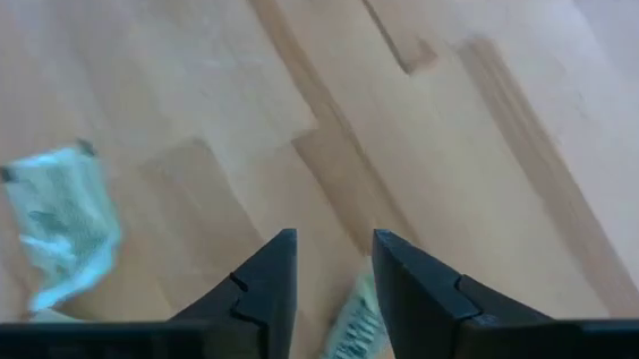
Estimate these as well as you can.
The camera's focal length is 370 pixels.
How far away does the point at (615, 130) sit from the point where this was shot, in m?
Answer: around 0.167 m
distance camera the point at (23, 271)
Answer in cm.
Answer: around 13.7 cm
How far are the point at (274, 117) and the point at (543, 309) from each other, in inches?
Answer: around 5.5 in
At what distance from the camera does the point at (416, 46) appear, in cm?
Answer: around 16.1 cm
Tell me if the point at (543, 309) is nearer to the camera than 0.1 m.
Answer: no
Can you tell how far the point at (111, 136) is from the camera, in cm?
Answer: around 14.5 cm
